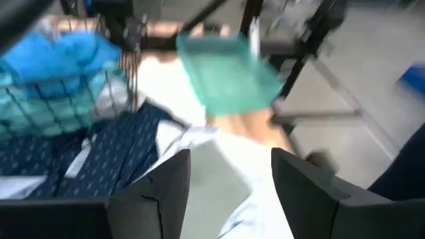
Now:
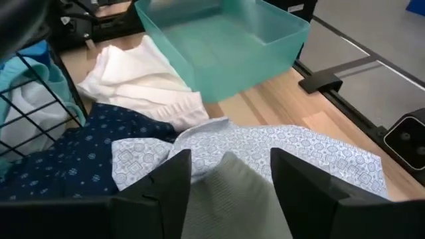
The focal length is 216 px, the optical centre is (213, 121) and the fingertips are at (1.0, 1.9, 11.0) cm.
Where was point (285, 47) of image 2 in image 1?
[265, 95]
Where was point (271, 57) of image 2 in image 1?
[255, 98]
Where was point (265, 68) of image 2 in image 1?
[250, 103]
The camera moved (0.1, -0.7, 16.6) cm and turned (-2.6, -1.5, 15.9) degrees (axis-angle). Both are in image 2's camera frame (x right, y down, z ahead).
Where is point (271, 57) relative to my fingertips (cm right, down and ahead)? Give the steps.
Match in image 1: (255, 98)
Lens distortion: small, but the point shifts too little to triangulate reliably
Depth by eye ≈ 29.7 cm
Right of the camera = (x − centre x) × depth ÷ focal length = (271 − 213) × 29.7 ÷ 216 = 8.0 cm
Down from the camera = (y − centre y) × depth ÷ focal length = (57 − 121) × 29.7 ÷ 216 = -8.8 cm
Offset = (right, down, depth) − fingertips = (8.0, -8.8, 29.7) − (1.0, 1.9, 11.0) = (7.0, -10.7, 18.7) cm
Is that point where the fingertips would close? no
